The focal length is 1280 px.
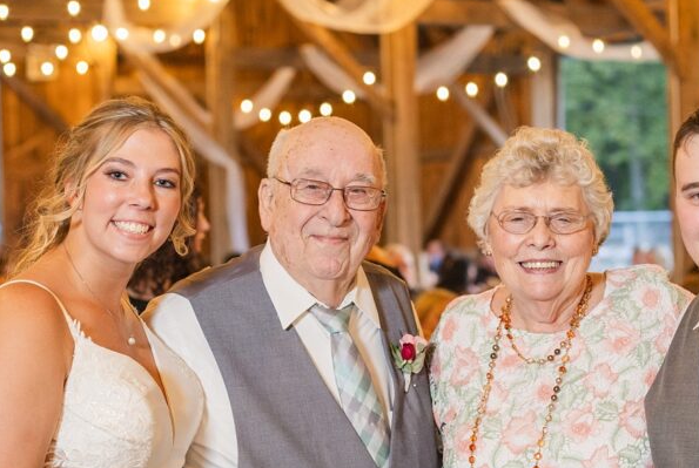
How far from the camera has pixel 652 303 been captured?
2478mm

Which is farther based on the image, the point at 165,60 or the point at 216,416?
the point at 165,60

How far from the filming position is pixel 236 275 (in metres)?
2.54

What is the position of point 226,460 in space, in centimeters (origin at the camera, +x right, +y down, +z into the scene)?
(-23, 42, 236)

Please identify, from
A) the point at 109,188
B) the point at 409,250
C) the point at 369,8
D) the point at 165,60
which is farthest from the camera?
the point at 165,60

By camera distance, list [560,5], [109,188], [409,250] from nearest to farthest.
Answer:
1. [109,188]
2. [409,250]
3. [560,5]

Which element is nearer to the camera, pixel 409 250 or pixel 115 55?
pixel 409 250

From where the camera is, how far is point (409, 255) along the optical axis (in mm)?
9409

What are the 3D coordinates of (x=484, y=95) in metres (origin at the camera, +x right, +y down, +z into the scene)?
(1.56, -1.60, 14.78)

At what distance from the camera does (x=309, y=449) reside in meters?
2.34

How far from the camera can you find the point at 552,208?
2.42 meters

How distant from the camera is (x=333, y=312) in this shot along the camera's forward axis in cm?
250

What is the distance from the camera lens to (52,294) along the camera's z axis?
2106 mm

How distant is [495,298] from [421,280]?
7.64m

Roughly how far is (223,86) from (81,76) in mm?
3609

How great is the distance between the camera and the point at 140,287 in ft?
12.3

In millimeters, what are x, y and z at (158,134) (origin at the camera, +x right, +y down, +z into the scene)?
(-333, -173, 2273)

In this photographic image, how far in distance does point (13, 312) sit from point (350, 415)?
26.5 inches

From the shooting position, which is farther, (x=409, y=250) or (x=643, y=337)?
(x=409, y=250)

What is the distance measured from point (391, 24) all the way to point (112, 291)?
617cm

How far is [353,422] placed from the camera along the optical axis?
7.85 ft

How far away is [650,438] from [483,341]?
0.46m

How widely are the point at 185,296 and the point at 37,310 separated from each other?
1.59 ft
